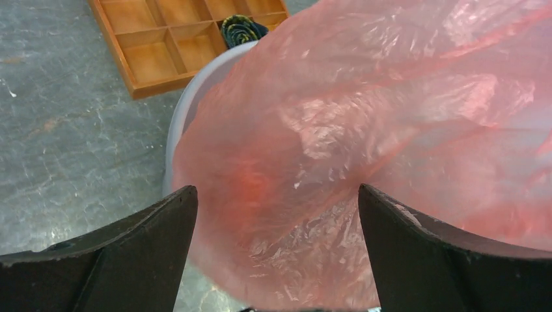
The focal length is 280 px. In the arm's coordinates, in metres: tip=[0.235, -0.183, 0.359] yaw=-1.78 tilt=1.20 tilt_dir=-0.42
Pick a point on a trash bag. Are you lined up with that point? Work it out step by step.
Trash bag: pixel (416, 138)
Where the gripper would land if lowered vertically: (172, 220)
Gap right in the image: about 0.060 m
Gap up in the image: about 0.027 m
Image right, in the arm's axes = (cos(yaw), sin(yaw)) = (cos(-1.78), sin(-1.78)) = (-0.208, -0.978)
Image up, in the arm's axes = (-sin(yaw), cos(yaw)) = (0.978, -0.208)
Move = gap right * image right + gap up * image up = 0.060 * (-0.208, -0.978) + 0.027 * (0.978, -0.208) = (0.014, -0.064) m
Goal = tip + move = (0.235, -0.183) + (0.014, -0.064) = (0.249, -0.247) m
Distance to move = sqrt(0.014^2 + (-0.064)^2) = 0.066 m
Lined up (within 0.02 m)? 0.066 >= 0.02, so no
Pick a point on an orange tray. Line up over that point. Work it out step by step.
Orange tray: pixel (161, 32)
Where the gripper would land if lowered vertically: (172, 220)
Gap right in the image: about -0.051 m
Gap up in the image: about 0.298 m
Image right, in the arm's axes = (cos(yaw), sin(yaw)) = (cos(-1.78), sin(-1.78)) = (-0.208, -0.978)
Image up, in the arm's axes = (-sin(yaw), cos(yaw)) = (0.978, -0.208)
Move = gap right * image right + gap up * image up = -0.051 * (-0.208, -0.978) + 0.298 * (0.978, -0.208) = (0.302, -0.012) m
Goal = tip + move = (0.235, -0.183) + (0.302, -0.012) = (0.537, -0.195) m
Distance to move = sqrt(0.302^2 + (-0.012)^2) = 0.302 m
Lined up to begin with (within 0.02 m)? 0.302 >= 0.02, so no
